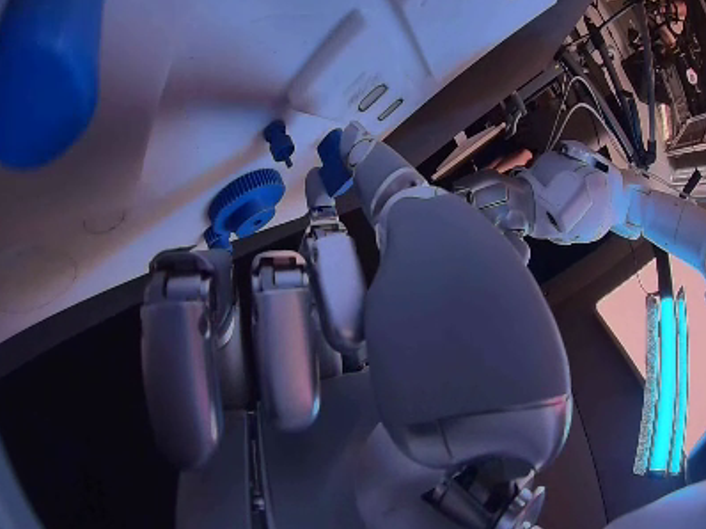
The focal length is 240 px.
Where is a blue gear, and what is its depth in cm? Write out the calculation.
Position in the image: (242, 208)
Edges: (214, 231), (280, 176)
Size in pixels = √((280 - 214)² + (231 - 176)²) = 86 px
Physical size ≈ 5.9 cm
Distance from the camera = focal length · physical size / size in pixels = 240 · 5.9 / 86 = 16.5 cm
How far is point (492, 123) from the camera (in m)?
1.420
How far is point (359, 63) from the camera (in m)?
0.111
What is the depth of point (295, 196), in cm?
24.9
